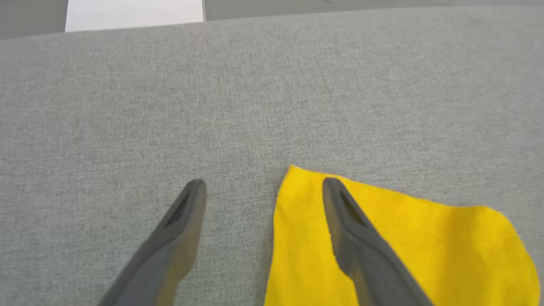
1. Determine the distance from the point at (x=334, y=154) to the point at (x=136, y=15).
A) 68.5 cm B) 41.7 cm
B) 41.7 cm
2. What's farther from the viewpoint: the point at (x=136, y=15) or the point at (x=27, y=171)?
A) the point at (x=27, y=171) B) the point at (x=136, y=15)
B) the point at (x=136, y=15)
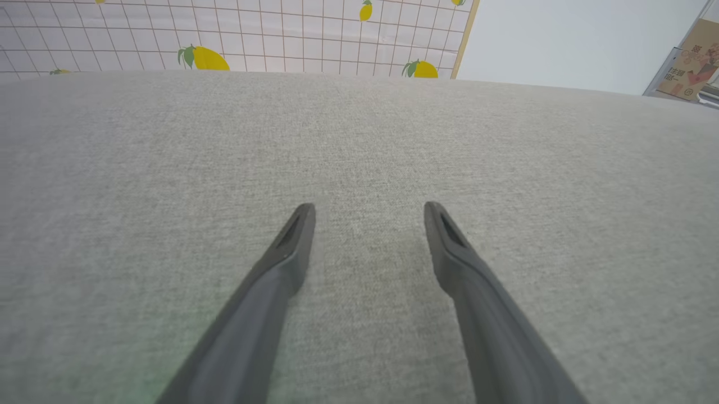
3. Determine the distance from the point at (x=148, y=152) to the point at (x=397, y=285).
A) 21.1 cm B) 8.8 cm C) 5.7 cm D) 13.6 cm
D) 13.6 cm
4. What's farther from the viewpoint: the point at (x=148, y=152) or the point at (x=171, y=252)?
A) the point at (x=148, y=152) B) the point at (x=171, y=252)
A) the point at (x=148, y=152)
